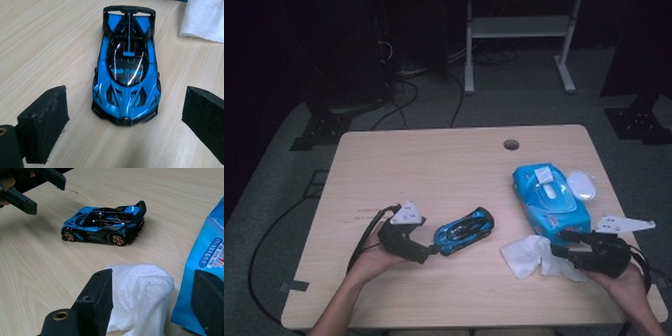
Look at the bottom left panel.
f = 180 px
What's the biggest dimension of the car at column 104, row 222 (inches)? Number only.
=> 5.1
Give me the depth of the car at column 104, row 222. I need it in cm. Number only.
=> 26.6
